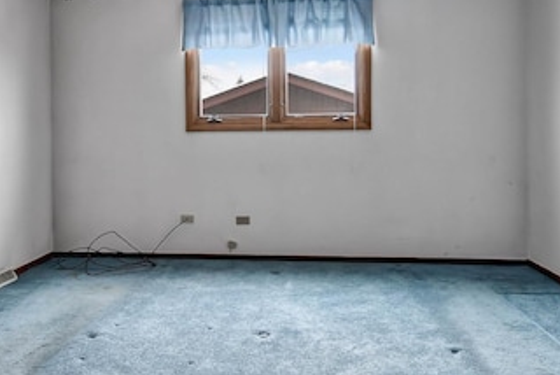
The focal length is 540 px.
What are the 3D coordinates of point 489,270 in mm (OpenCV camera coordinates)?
(1672, 643, 4609)

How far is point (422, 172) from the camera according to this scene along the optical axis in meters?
4.78

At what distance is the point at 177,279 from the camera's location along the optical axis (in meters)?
4.25

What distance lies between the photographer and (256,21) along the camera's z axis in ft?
15.3

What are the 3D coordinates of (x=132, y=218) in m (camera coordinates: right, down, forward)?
(-1.37, 0.27, 4.94)

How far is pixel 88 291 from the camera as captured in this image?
3.92 meters

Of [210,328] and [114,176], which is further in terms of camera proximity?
[114,176]

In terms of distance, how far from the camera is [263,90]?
4.86 m

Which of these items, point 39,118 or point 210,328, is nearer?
point 210,328

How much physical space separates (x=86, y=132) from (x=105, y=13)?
1120 mm

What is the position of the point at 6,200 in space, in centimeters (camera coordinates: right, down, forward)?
(-217, 10, 416)

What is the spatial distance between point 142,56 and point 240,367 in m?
3.09

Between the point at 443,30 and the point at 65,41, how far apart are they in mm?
3414

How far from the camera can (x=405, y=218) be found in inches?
190

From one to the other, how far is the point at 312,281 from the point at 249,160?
1232 mm

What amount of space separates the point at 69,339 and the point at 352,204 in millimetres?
2643

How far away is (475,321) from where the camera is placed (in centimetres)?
341

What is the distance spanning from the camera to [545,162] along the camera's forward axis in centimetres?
444

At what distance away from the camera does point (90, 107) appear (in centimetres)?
484

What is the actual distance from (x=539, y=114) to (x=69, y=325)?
383 centimetres

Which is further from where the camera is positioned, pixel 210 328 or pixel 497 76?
pixel 497 76
